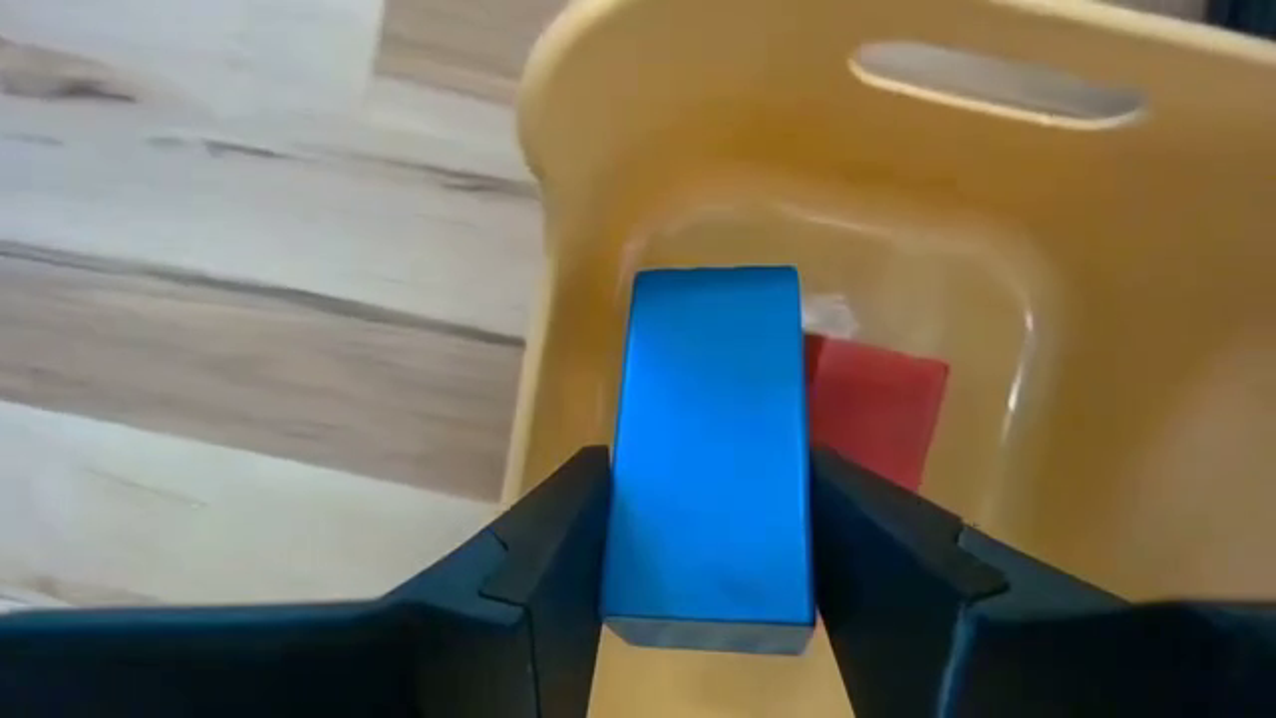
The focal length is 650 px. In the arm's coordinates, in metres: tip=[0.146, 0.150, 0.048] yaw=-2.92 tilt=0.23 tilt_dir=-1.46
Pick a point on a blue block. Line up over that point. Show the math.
Blue block: pixel (706, 569)
Where the gripper would land: (712, 470)
Offset right in the image ≈ -0.004 m
Offset up in the image ≈ -0.007 m
Image right, in the arm's axes = (cos(yaw), sin(yaw)) = (cos(-2.92), sin(-2.92)) = (-0.976, -0.220)
Image up, in the arm's axes = (-sin(yaw), cos(yaw)) = (0.220, -0.976)
Move = offset right * image right + offset up * image up = -0.004 * (-0.976, -0.220) + (-0.007) * (0.220, -0.976) = (0.002, 0.008) m
Goal = tip + move = (0.146, 0.150) + (0.002, 0.008) = (0.148, 0.158) m
Length of the move = sqrt(0.002^2 + 0.008^2) = 0.008 m
Lined up before moving (within 0.02 m)? 0.008 < 0.02, so yes
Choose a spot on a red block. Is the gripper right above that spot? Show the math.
Red block: pixel (874, 387)
Where the gripper would land: (712, 470)
Offset right in the image ≈ 0.039 m
Offset up in the image ≈ 0.009 m
Image right, in the arm's axes = (cos(yaw), sin(yaw)) = (cos(-2.92), sin(-2.92)) = (-0.976, -0.220)
Image up, in the arm's axes = (-sin(yaw), cos(yaw)) = (0.220, -0.976)
Move = offset right * image right + offset up * image up = 0.039 * (-0.976, -0.220) + 0.009 * (0.220, -0.976) = (-0.036, -0.017) m
Goal = tip + move = (0.146, 0.150) + (-0.036, -0.017) = (0.110, 0.133) m
Length of the move = sqrt((-0.036)^2 + (-0.017)^2) = 0.040 m
Lined up (within 0.02 m)? 0.040 >= 0.02, so no
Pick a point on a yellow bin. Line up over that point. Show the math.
Yellow bin: pixel (993, 158)
Where the gripper would land: (712, 470)
Offset right in the image ≈ 0.059 m
Offset up in the image ≈ 0.055 m
Image right, in the arm's axes = (cos(yaw), sin(yaw)) = (cos(-2.92), sin(-2.92)) = (-0.976, -0.220)
Image up, in the arm's axes = (-sin(yaw), cos(yaw)) = (0.220, -0.976)
Move = offset right * image right + offset up * image up = 0.059 * (-0.976, -0.220) + 0.055 * (0.220, -0.976) = (-0.045, -0.067) m
Goal = tip + move = (0.146, 0.150) + (-0.045, -0.067) = (0.101, 0.083) m
Length of the move = sqrt((-0.045)^2 + (-0.067)^2) = 0.081 m
Lined up before moving (within 0.02 m)? 0.081 >= 0.02, so no
